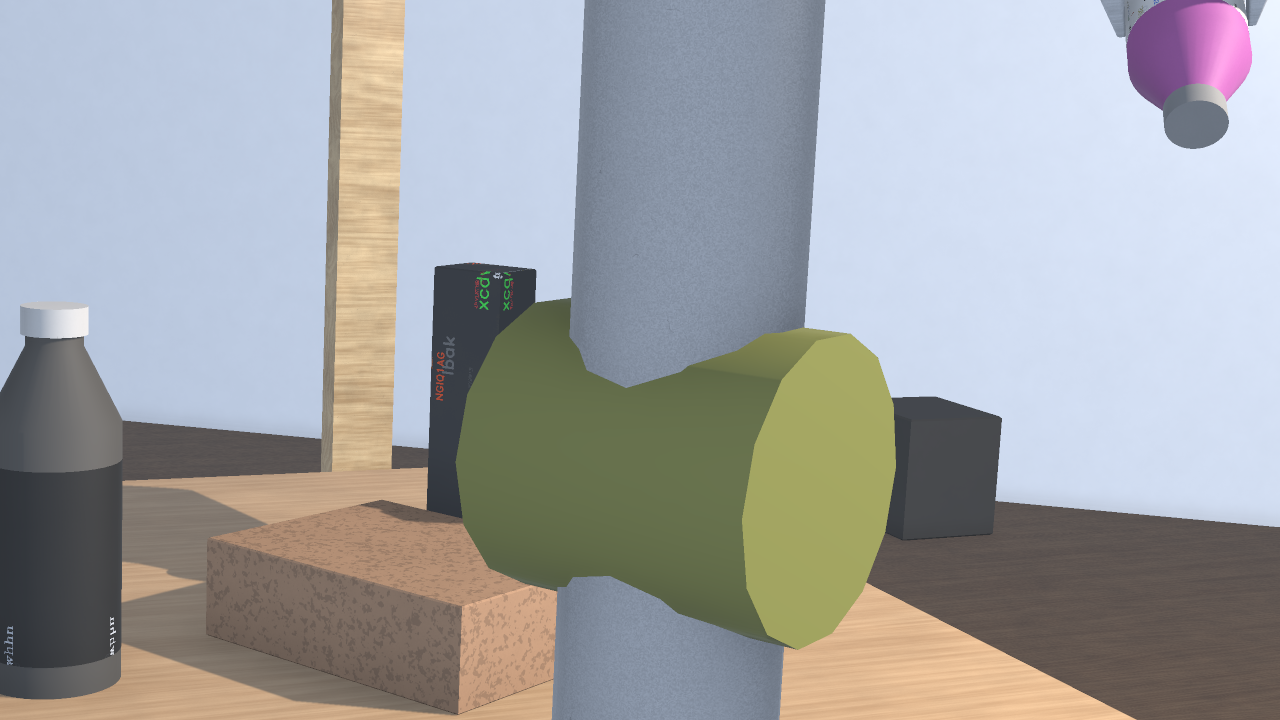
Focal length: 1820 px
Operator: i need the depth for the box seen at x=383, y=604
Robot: Roughly 85.8 centimeters.
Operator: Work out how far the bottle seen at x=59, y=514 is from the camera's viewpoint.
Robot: Looks like 81.9 centimeters.
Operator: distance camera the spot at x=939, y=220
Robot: Approximately 435.6 centimeters.
